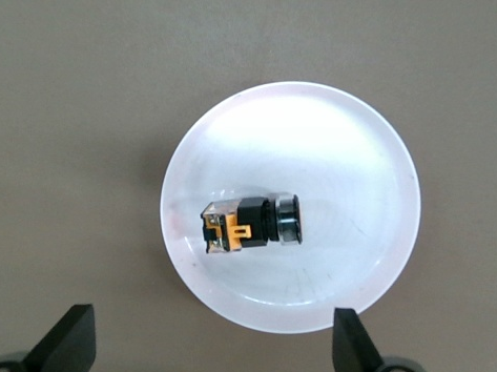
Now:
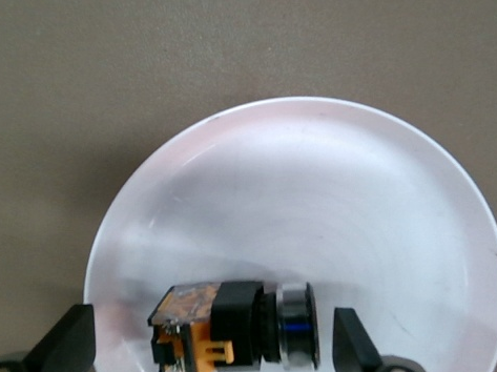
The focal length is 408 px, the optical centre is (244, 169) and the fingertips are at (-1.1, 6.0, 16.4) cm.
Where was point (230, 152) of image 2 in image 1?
[246, 117]
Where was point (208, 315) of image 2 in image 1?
[236, 211]
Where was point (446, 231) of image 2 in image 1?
[385, 166]
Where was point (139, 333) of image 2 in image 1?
[191, 233]
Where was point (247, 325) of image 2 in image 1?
[258, 216]
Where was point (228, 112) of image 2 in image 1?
[245, 92]
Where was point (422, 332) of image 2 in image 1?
[370, 231]
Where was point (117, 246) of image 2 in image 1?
[178, 177]
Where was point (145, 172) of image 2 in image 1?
[195, 130]
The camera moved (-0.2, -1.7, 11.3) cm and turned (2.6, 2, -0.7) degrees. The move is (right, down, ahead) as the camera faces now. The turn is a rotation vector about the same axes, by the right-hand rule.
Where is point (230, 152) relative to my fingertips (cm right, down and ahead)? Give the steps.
Same point in image 1: (246, 117)
Lens distortion: small, but there's too little parallax to triangulate reliably
Depth ≈ 18.0 cm
Right of the camera = (x - centre x) · depth / focal length = (230 - 244) · 18.0 / 408 = -0.6 cm
Down from the camera = (y - centre y) · depth / focal length = (152 - 169) · 18.0 / 408 = -0.8 cm
Offset = (right, down, depth) - fingertips = (-0.6, -0.8, 18.0) - (-1.1, 6.0, 16.4) = (0.5, -6.8, 1.6) cm
Between the fingers? no
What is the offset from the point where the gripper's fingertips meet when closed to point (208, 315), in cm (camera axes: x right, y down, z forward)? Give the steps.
Same point in image 1: (236, 211)
Lens distortion: small
Corrected for the turn = (236, 211) rotated by (-2.6, -2, 0.7) degrees = (221, 230)
Parallax in y = 230 - 315 = -85 px
Pixels from centre = 230 - 169 = 61 px
Depth = (focal length · move down - pixels from centre · move ahead) / parallax = (408 · (-1.7) - 61 · 11.3) / (-85) = (-693.6 - 689.3) / (-85) = -1382.9 / (-85) = 16.3 cm
Right of the camera = (x - centre x) · depth / focal length = (208 - 244) · 16.3 / 408 = -1.4 cm
Down from the camera = (y - centre y) · depth / focal length = (315 - 169) · 16.3 / 408 = 5.8 cm
Offset = (right, down, depth) - fingertips = (-1.4, 5.8, 16.3) - (-1.1, 6.0, 16.4) = (-0.3, -0.2, -0.1) cm
Between the fingers? yes
